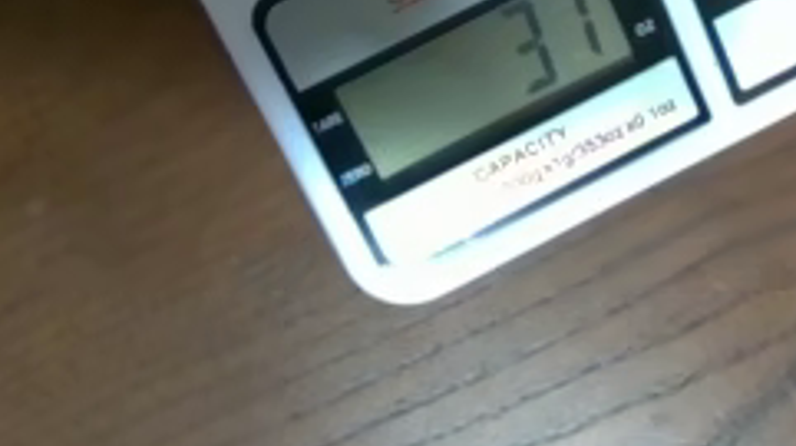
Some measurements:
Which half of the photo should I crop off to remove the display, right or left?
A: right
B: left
A

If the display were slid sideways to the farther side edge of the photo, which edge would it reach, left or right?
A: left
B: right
A

